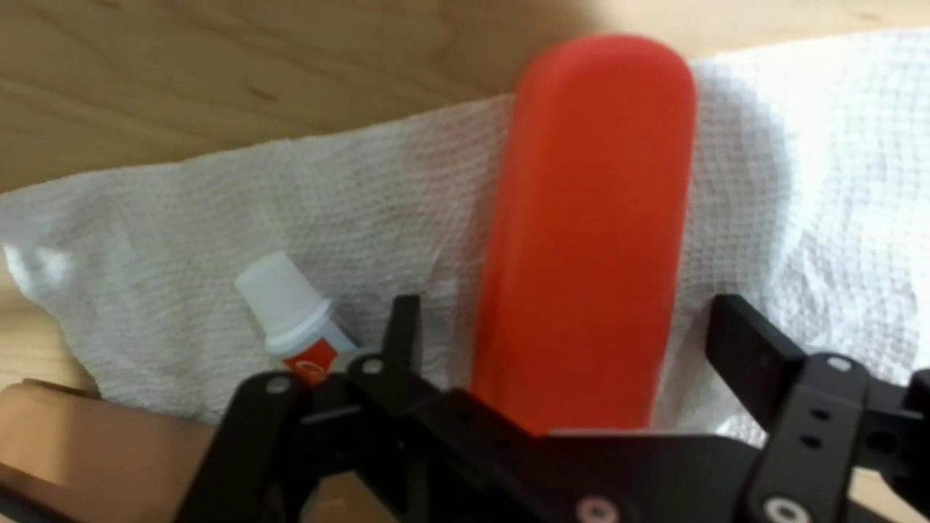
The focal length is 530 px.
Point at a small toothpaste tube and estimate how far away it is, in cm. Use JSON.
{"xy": [305, 335], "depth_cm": 15.5}
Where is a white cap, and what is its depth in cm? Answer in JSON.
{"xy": [285, 300], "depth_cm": 15.8}
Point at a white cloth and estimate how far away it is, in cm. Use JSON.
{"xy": [134, 240], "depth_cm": 16.3}
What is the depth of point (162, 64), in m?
0.142
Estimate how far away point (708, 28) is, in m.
0.134
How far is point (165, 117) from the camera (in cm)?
14.8
